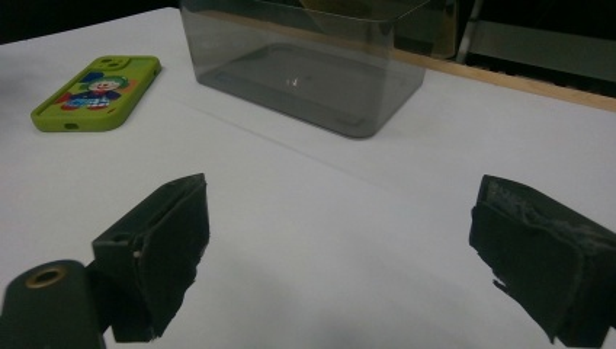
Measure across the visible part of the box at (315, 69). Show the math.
Actual size ≈ 24.3 cm
Endpoints: (195, 69), (423, 69)
Size in the image = 423 - 195 = 228 px
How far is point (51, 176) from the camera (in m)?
0.24
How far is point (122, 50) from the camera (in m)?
0.44
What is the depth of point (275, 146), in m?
0.27
